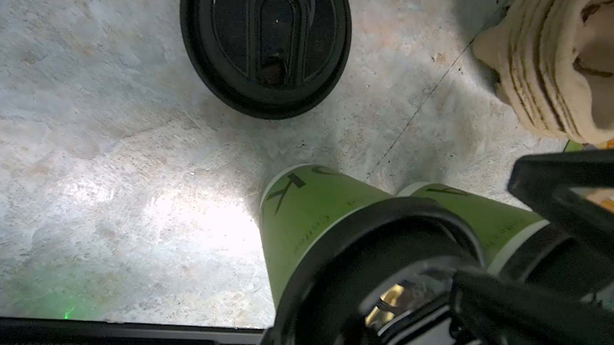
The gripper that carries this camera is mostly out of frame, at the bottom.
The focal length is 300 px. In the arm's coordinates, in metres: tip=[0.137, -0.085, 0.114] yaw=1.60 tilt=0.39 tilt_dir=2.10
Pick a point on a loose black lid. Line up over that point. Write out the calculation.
Loose black lid: at (265, 19)
Going straight down, the gripper lands at: (312, 343)
Offset right in the image: about 0.007 m (measured in the arm's xy plane; from this camera angle, the point appears left of the landing spot)
Offset up in the image: about 0.099 m
Image right, in the arm's axes = (cos(yaw), sin(yaw)) = (cos(1.60), sin(1.60)) = (-0.029, 1.000)
Image up, in the arm's axes = (-sin(yaw), cos(yaw)) = (-1.000, -0.029)
Move = offset right * image right + offset up * image up = 0.007 * (-0.029, 1.000) + 0.099 * (-1.000, -0.029) = (-0.099, 0.004) m
New position = tip + move = (0.137, -0.085) + (-0.099, 0.004) = (0.038, -0.081) m
Length of the move = sqrt((-0.099)^2 + 0.004^2) = 0.099 m
Lined up already (within 0.02 m)? 0.099 >= 0.02, so no
